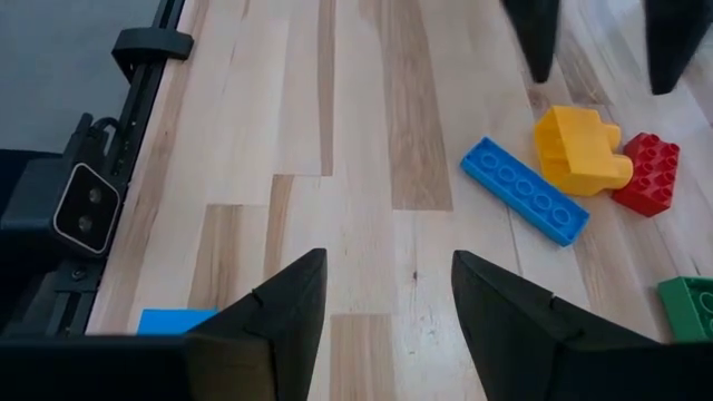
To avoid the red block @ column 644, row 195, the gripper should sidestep left.
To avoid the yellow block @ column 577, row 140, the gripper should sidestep left.
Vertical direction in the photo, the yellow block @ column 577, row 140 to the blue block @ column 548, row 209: down.
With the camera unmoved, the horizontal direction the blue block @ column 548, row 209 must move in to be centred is left.
